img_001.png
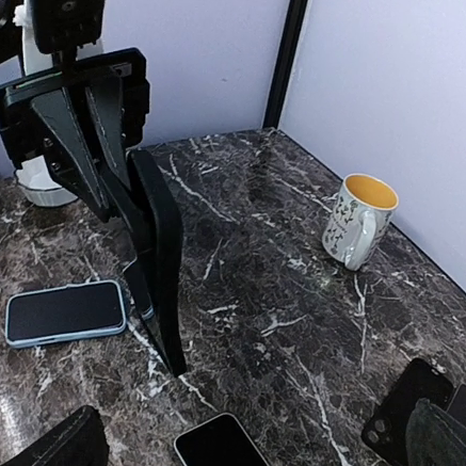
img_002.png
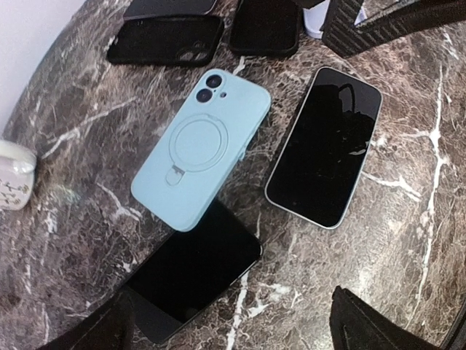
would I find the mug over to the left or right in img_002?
left
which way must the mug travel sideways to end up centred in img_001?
left
